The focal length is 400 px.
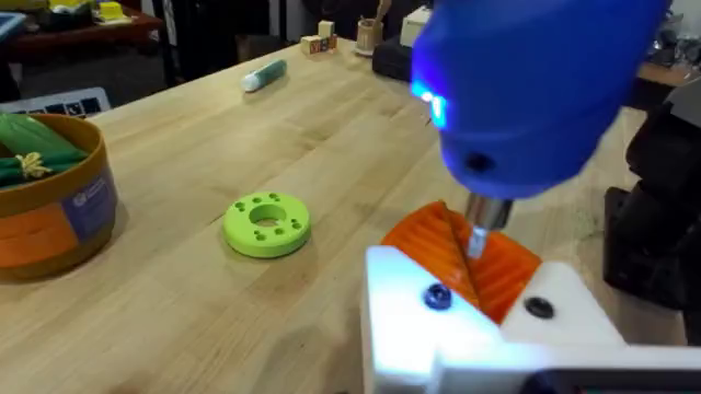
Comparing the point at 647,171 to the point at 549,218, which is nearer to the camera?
the point at 647,171

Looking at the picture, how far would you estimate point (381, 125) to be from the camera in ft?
2.159

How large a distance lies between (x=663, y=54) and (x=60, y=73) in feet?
11.750

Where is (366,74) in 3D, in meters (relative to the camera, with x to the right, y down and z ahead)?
(0.041, -0.268, 0.847)

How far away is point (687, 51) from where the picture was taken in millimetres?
1367

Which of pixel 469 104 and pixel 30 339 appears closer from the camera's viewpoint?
pixel 469 104

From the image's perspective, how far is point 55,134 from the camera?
381 mm

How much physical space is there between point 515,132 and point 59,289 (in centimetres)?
39.3

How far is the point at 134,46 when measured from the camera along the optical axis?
3604mm

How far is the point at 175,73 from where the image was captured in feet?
9.310

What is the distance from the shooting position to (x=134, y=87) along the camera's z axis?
2.865m

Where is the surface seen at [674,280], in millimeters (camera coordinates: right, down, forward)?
(323, 79, 394)

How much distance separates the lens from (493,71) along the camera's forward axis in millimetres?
75

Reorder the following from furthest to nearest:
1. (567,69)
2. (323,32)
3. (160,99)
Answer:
(323,32), (160,99), (567,69)

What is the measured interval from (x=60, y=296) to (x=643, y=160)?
535mm

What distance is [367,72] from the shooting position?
86.1 centimetres

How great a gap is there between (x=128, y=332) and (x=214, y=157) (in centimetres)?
27.2

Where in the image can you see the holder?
(482, 327)
